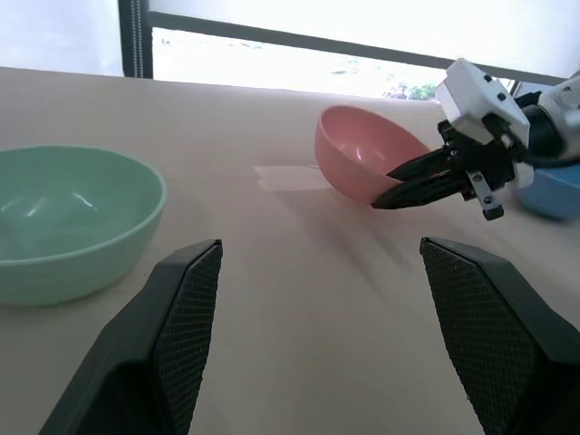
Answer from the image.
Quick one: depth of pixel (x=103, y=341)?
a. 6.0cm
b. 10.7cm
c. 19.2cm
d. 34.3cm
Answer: a
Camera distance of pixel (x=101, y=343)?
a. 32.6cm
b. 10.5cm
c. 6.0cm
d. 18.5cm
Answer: c
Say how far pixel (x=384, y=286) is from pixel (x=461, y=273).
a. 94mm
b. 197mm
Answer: b
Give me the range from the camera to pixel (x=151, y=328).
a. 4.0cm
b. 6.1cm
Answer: b
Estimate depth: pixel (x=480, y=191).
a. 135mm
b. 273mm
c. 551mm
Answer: b
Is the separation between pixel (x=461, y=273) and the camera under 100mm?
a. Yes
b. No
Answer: a
